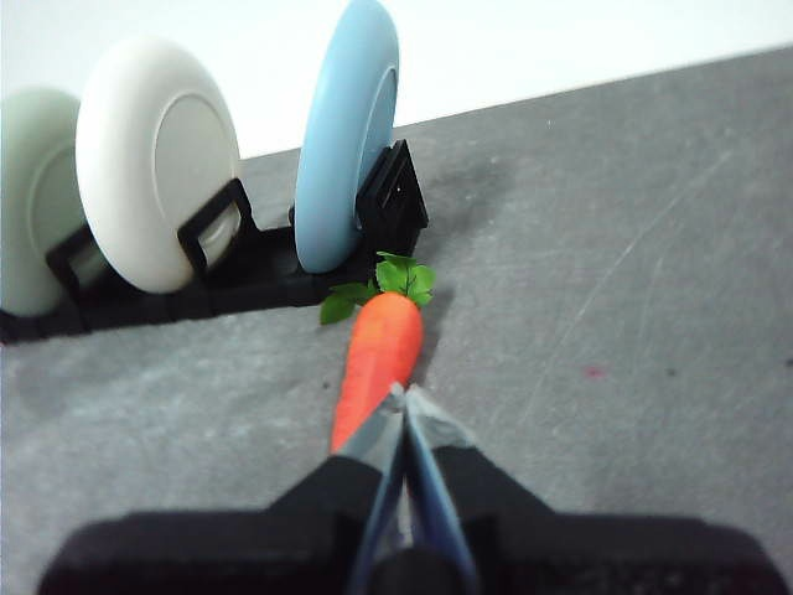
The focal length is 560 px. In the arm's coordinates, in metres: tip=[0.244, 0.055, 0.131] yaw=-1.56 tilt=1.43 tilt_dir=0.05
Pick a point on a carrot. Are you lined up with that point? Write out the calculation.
Carrot: pixel (378, 353)
Spot straight below the gripper: below the picture
Offset right in the picture ≈ -0.036 m
Offset up in the picture ≈ 0.149 m
Picture right, in the arm's axes = (cos(yaw), sin(yaw)) = (cos(-1.56), sin(-1.56)) = (0.011, -1.000)
Picture up, in the arm's axes = (-sin(yaw), cos(yaw)) = (1.000, 0.011)
Move = offset right × picture right + offset up × picture up = -0.036 × (0.011, -1.000) + 0.149 × (1.000, 0.011) = (0.149, 0.038) m
New position = tip + move = (0.244, 0.055) + (0.149, 0.038) = (0.393, 0.093) m
Distance to move = √(0.149² + 0.038²) = 0.154 m
Lined up (within 0.02 m)? 0.154 ≥ 0.02, so no
